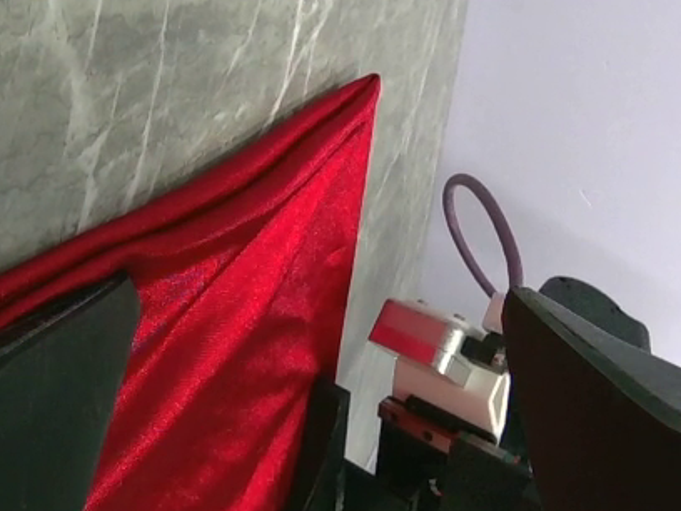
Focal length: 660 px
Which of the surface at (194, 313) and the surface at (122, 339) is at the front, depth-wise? the surface at (122, 339)
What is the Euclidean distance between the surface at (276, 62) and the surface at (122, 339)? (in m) 0.106 metres
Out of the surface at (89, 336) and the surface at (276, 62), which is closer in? the surface at (89, 336)
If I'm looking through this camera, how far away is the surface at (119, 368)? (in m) 0.145 metres
